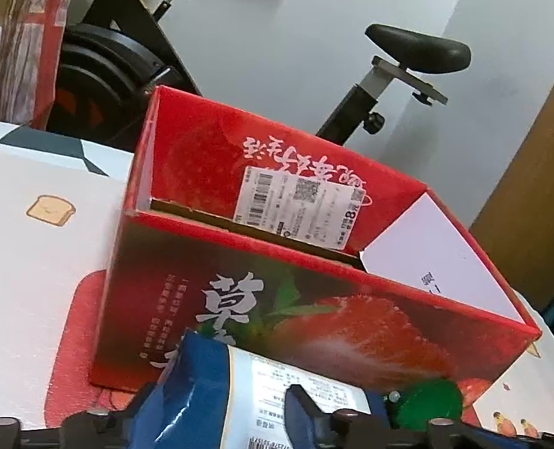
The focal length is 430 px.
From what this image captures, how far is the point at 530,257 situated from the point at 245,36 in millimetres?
902

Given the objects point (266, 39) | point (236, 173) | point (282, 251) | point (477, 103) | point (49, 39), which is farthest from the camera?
point (266, 39)

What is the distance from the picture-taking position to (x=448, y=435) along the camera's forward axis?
0.273 feet

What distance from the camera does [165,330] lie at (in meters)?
0.217

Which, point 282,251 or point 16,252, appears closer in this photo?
point 282,251

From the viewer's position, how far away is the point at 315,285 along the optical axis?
218mm

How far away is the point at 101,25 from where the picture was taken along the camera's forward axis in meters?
0.811

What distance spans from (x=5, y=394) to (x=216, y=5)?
3.670 ft

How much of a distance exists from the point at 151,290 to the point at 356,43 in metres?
1.156

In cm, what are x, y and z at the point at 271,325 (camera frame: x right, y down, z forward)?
(-0.3, 5.4, 22.8)

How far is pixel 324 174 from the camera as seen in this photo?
1.439 feet

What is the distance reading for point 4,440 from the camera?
0.227ft

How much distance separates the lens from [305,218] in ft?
1.502

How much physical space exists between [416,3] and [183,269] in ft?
4.058

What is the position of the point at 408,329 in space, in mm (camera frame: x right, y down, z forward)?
(81, 61, 249)

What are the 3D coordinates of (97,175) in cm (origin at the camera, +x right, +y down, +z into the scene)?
(-19.5, -5.9, 45.0)

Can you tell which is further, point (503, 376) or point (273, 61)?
point (273, 61)

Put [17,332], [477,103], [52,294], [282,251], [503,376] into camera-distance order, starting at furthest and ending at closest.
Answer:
[477,103]
[503,376]
[52,294]
[17,332]
[282,251]

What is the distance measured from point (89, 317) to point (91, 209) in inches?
5.68

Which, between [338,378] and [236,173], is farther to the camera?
[236,173]

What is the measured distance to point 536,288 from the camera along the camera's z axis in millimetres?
880

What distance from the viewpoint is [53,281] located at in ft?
0.963

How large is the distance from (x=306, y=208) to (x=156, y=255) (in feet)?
0.904
